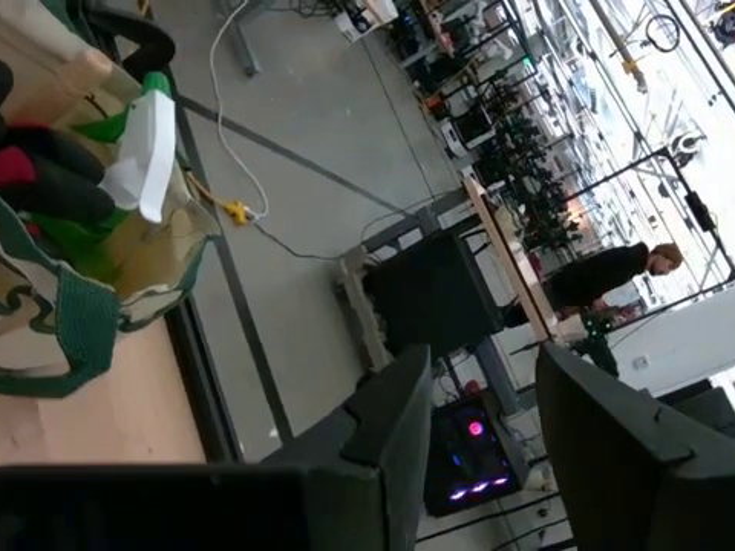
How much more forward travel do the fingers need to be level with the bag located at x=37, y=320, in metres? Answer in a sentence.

Looking down the gripper's axis, the fingertips are behind the bag located at x=37, y=320 by 0.117 m.

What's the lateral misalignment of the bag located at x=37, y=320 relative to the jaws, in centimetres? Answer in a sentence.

With respect to the gripper tips, the lateral displacement of the bag located at x=37, y=320 is 20.2 cm to the left.

